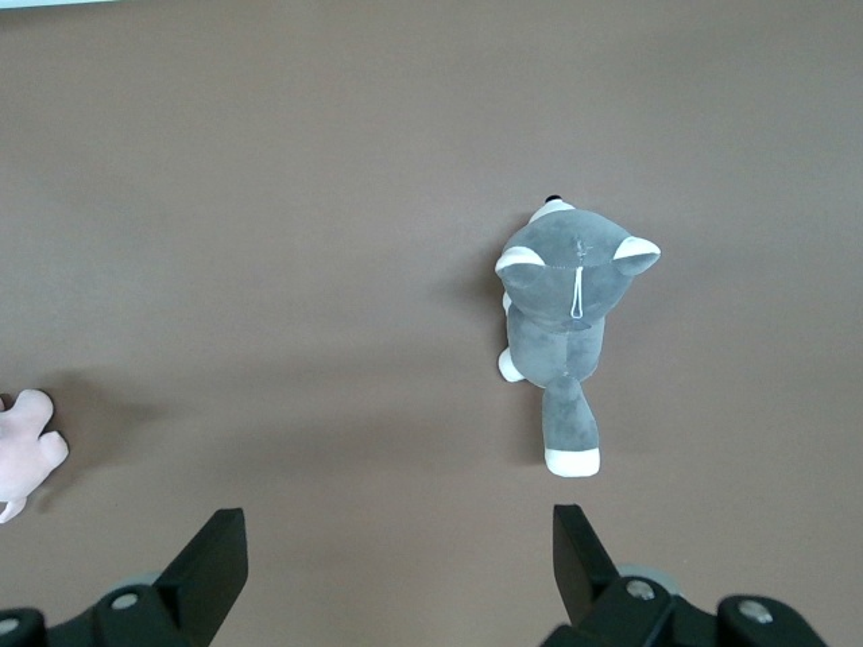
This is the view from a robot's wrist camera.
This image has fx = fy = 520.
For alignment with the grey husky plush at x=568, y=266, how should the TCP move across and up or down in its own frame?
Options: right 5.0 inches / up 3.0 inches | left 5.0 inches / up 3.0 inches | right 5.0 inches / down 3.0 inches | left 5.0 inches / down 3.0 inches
right 5.0 inches / up 3.0 inches
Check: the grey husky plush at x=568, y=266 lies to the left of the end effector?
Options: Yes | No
No
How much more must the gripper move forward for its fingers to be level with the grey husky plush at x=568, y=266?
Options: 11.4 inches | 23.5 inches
11.4 inches
